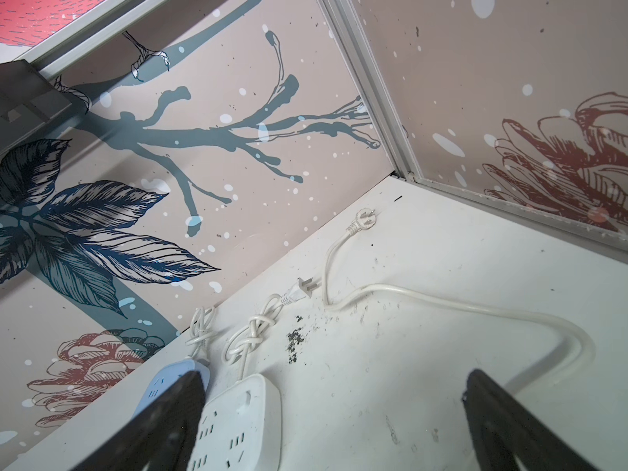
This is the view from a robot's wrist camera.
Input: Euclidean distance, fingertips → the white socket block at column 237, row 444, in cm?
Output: Around 20.7 centimeters.
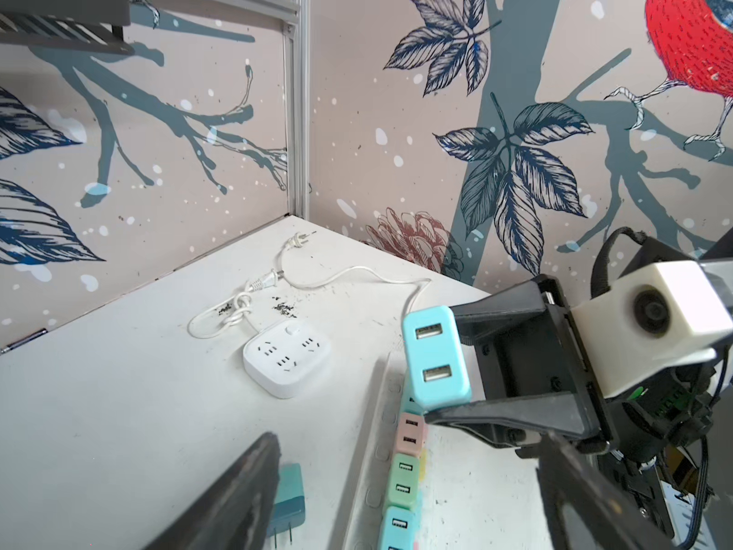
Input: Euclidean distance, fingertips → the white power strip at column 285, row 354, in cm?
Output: Around 37.3 centimeters.
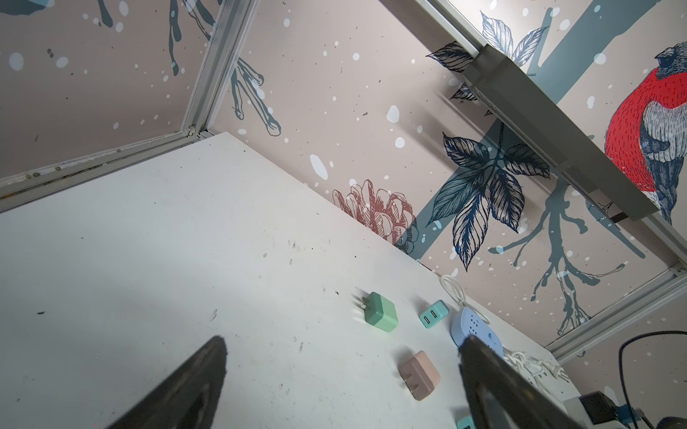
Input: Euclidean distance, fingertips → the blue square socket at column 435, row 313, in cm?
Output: Around 41.2 centimeters.
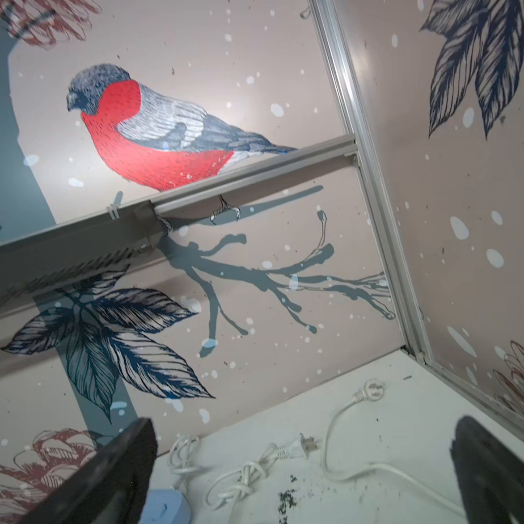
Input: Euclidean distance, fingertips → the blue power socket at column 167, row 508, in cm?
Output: Around 41.3 centimeters.
